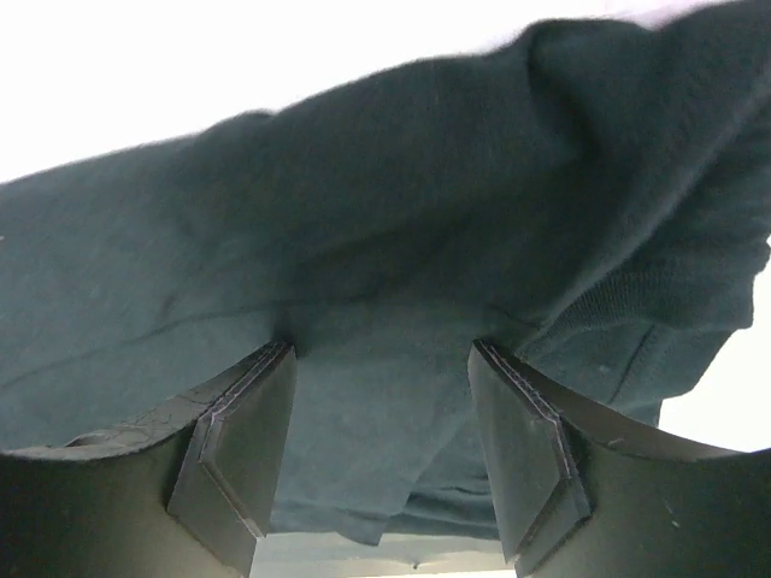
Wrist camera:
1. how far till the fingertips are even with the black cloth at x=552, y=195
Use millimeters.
5
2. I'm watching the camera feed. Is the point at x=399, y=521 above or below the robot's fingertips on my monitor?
below
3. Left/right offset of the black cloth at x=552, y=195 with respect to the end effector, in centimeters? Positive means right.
+4.2
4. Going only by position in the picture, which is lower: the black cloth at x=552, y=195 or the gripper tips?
the gripper tips
